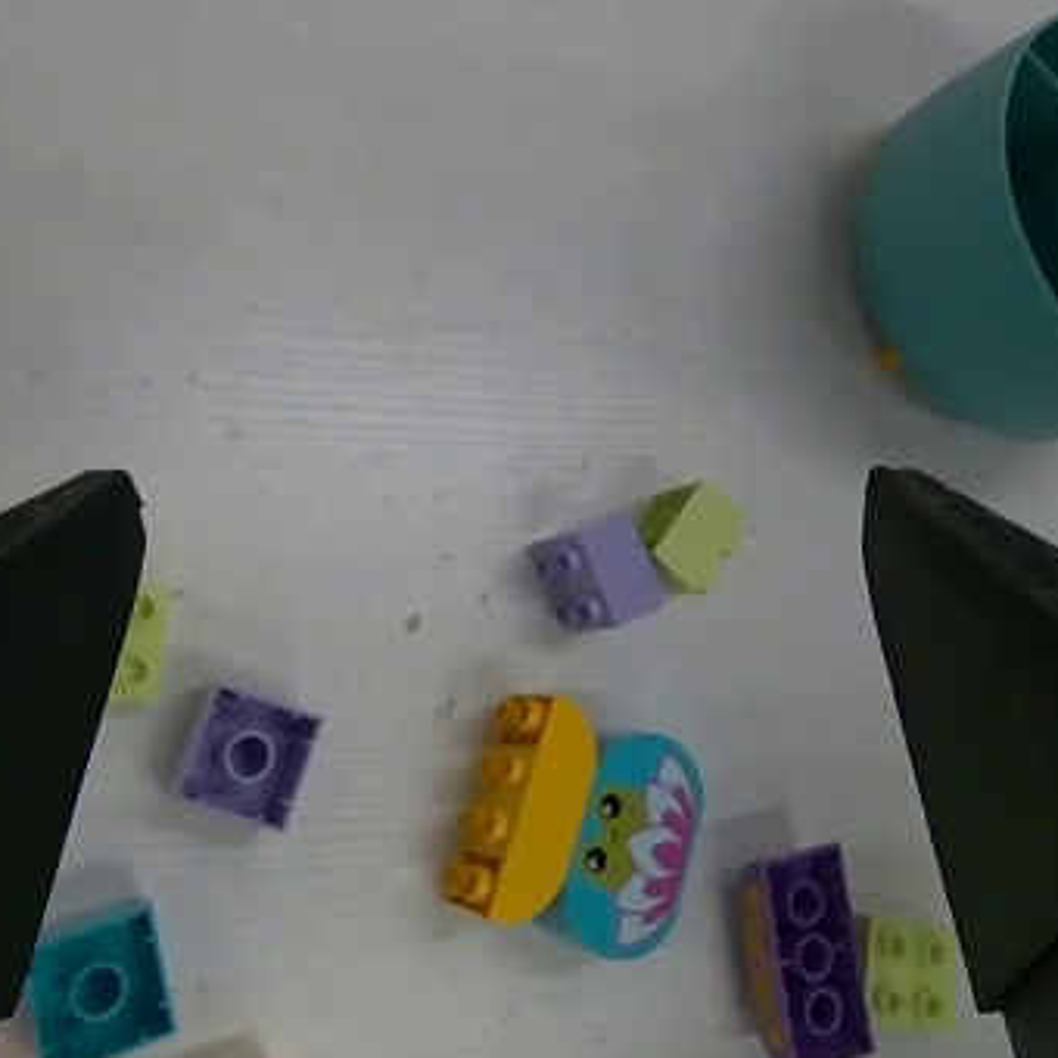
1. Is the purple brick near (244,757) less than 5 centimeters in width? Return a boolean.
true
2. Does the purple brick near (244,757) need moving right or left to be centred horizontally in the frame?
right
